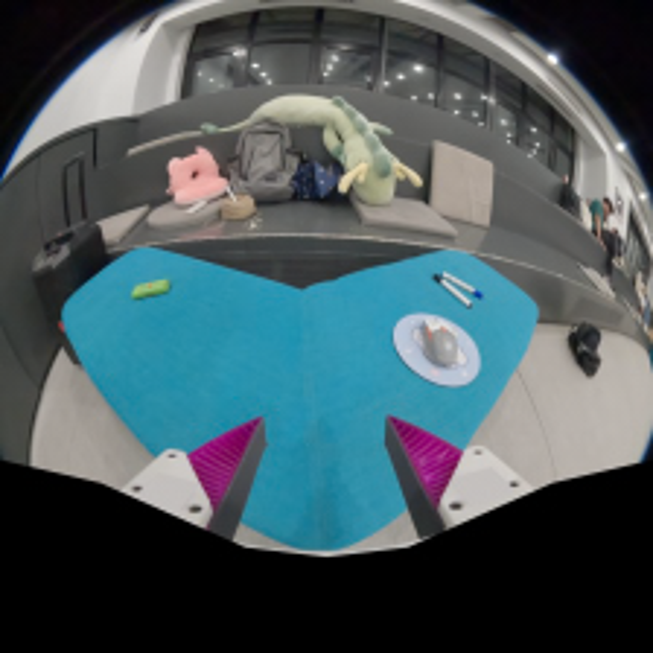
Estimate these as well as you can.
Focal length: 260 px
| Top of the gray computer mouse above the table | 40 mm |
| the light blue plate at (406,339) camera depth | 496 mm |
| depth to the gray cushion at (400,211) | 1091 mm |
